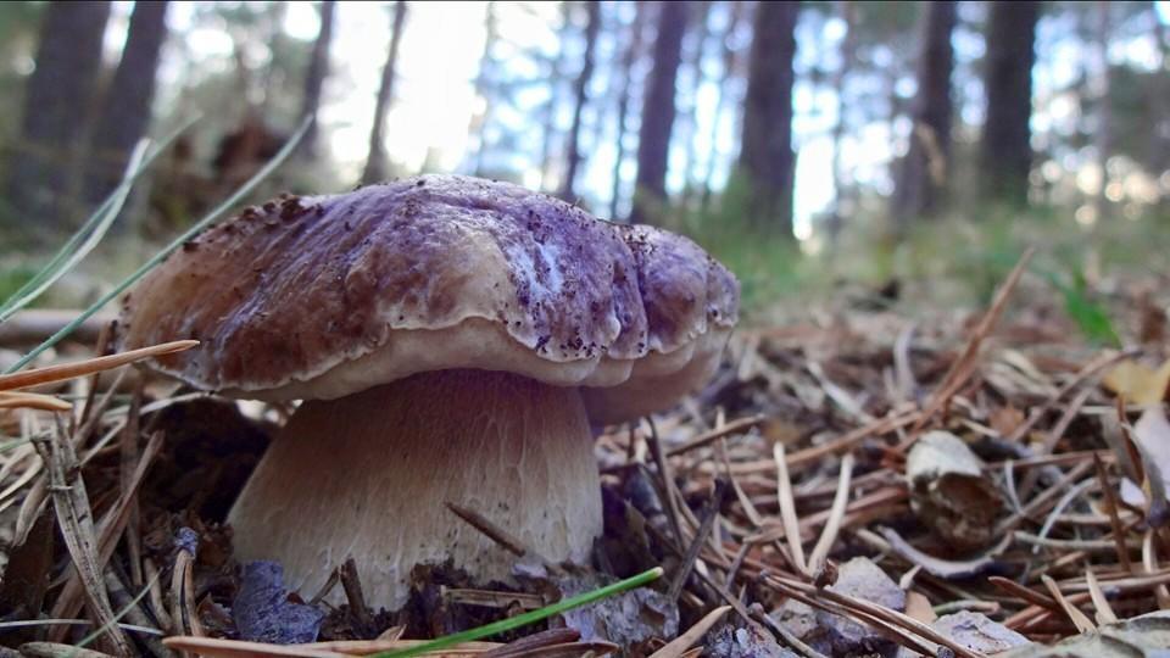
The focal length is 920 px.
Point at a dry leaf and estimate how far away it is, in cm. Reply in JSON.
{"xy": [952, 490], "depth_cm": 23.0}
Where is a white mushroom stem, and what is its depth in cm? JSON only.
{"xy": [411, 480], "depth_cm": 19.3}
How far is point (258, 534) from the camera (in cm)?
19.4
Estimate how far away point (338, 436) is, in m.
0.198
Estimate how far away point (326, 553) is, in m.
0.187
